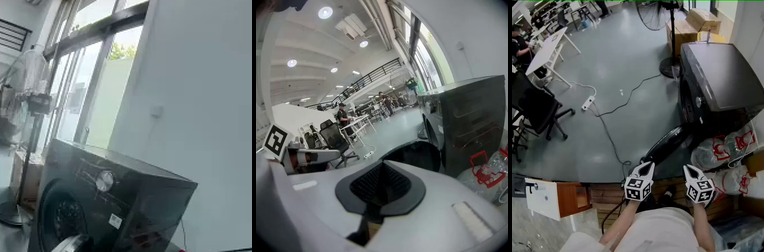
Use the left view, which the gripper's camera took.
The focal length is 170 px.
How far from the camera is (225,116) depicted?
1046mm

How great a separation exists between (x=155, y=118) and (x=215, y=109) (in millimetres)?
421

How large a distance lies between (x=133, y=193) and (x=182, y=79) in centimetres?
109.9

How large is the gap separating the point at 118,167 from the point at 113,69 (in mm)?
2048

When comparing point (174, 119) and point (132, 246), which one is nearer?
point (132, 246)

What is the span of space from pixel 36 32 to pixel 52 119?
2.952 meters

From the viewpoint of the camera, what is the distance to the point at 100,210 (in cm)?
45.6

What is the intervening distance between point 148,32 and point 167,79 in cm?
59.8

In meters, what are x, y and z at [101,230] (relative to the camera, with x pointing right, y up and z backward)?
(-0.061, -0.298, -0.429)

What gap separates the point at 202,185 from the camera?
0.977 meters

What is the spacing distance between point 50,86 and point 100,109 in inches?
70.18

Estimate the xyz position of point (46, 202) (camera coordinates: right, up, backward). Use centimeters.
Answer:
(-38.0, -36.3, -70.7)

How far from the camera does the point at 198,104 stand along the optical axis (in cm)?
117.9

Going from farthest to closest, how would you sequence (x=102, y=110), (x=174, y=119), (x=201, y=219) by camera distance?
1. (x=102, y=110)
2. (x=174, y=119)
3. (x=201, y=219)

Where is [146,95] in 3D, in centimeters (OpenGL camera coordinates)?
(16.4, 24.6, -146.8)

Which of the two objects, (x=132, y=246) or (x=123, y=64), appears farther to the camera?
(x=123, y=64)

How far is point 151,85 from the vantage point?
4.804 ft

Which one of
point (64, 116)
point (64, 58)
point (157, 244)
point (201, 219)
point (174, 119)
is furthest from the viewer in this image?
point (64, 58)

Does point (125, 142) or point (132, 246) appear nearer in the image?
point (132, 246)

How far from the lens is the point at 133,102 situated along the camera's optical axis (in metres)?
1.524

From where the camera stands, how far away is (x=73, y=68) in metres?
2.989

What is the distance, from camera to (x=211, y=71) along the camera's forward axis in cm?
119.0

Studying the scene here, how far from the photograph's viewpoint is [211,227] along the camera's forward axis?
2.783 ft
